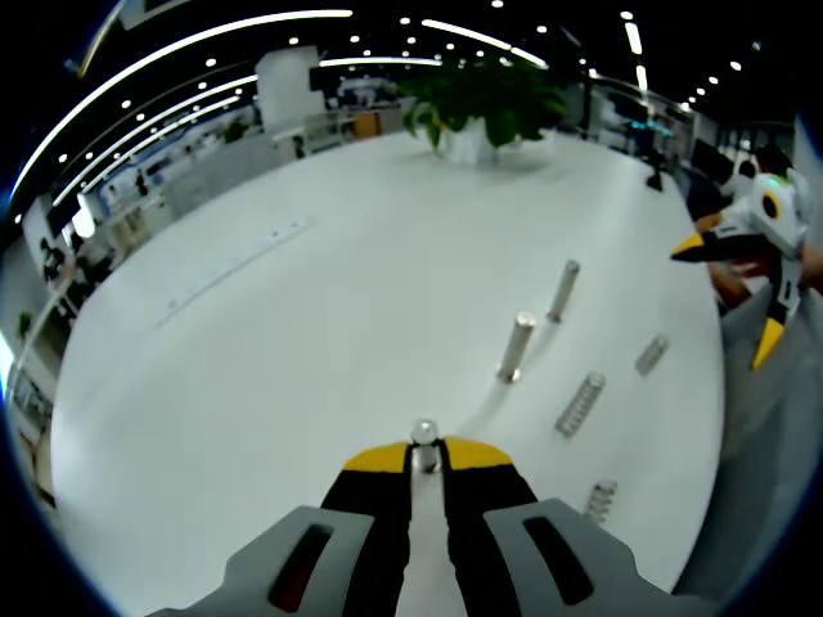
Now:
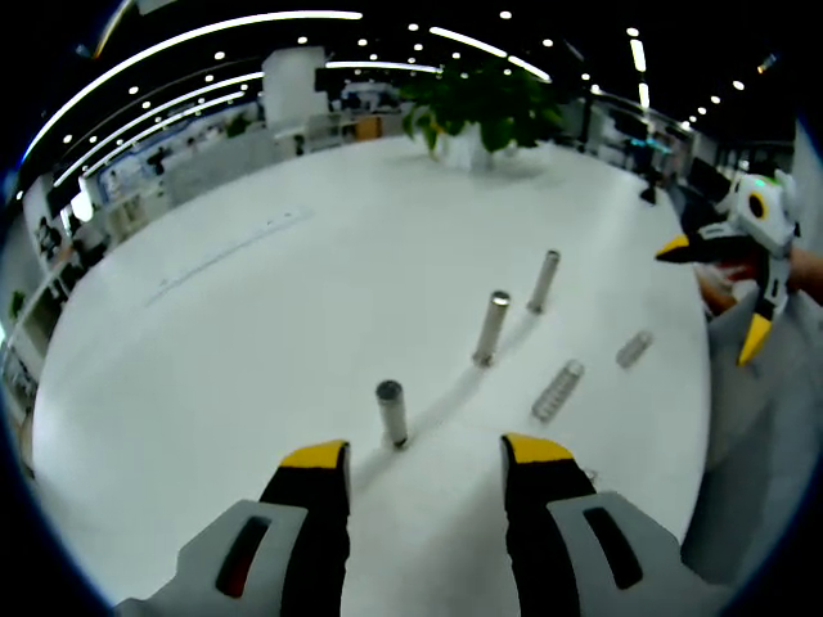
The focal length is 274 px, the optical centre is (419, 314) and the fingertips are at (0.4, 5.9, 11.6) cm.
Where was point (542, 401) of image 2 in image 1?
[566, 416]
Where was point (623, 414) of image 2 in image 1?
[641, 422]
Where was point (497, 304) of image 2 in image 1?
[521, 325]
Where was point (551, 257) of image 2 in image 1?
[570, 268]
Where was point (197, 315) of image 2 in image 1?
[210, 336]
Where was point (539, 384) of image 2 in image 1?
[561, 398]
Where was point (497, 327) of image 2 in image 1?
[521, 347]
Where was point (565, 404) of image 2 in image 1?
[587, 417]
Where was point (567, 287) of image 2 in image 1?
[583, 291]
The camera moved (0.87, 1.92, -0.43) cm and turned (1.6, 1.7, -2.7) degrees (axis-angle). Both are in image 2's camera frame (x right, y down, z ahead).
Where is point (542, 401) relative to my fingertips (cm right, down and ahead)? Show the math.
Same point in image 1: (566, 416)
Lens distortion: too large to triangulate
Estimated depth ≈ 15.7 cm
Right of the camera ≈ 7.9 cm
Down from the camera ≈ 5.6 cm
Offset = (right, down, depth) - fingertips = (7.9, 5.6, 15.7) - (0.4, 5.9, 11.6) = (7.5, -0.3, 4.1) cm
Between the fingers? no
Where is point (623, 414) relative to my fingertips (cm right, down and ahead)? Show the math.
Same point in image 1: (641, 422)
Lens distortion: too large to triangulate
Estimated depth ≈ 15.0 cm
Right of the camera ≈ 15.0 cm
Down from the camera ≈ 7.3 cm
Offset = (right, down, depth) - fingertips = (15.0, 7.3, 15.0) - (0.4, 5.9, 11.6) = (14.6, 1.4, 3.4) cm
Between the fingers? no
